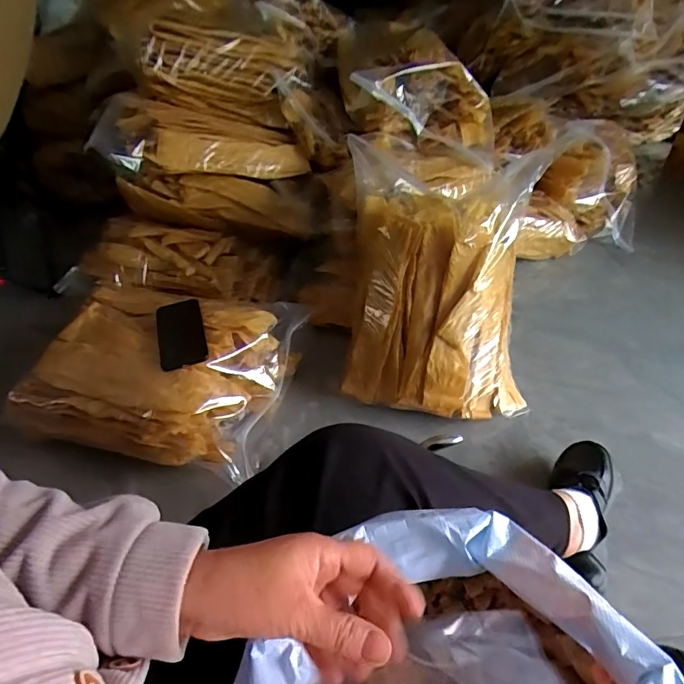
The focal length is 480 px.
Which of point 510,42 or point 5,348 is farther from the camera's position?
point 510,42

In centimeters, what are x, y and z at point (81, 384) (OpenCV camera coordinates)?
(-45.8, 7.4, 85.1)

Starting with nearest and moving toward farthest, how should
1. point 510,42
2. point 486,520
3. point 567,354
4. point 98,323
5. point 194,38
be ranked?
point 486,520
point 98,323
point 567,354
point 194,38
point 510,42

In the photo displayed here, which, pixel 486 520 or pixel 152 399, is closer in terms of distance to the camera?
pixel 486 520

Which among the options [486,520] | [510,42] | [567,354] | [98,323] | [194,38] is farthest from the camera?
[510,42]

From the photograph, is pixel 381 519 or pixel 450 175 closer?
pixel 381 519

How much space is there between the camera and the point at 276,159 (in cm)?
119.8

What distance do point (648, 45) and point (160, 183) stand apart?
164.8 cm

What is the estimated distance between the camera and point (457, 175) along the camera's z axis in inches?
42.87

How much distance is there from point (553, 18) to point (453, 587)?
186.5 centimetres

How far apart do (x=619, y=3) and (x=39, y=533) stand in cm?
217.7

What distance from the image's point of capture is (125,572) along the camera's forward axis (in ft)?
0.908

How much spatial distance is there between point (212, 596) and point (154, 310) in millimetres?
731

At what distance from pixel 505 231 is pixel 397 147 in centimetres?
41.2

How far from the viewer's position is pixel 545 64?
5.485ft

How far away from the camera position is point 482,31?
1719 mm

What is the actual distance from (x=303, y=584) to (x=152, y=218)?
1.137 meters

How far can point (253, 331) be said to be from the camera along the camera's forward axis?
2.833ft

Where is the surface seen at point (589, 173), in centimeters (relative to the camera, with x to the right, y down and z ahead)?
(62.9, -43.0, 123.0)

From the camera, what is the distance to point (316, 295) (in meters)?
1.154

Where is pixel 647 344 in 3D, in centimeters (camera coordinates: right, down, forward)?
(67.2, 0.5, 106.4)

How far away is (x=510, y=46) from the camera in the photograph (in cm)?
168.3

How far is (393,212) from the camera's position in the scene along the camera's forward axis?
83.2cm
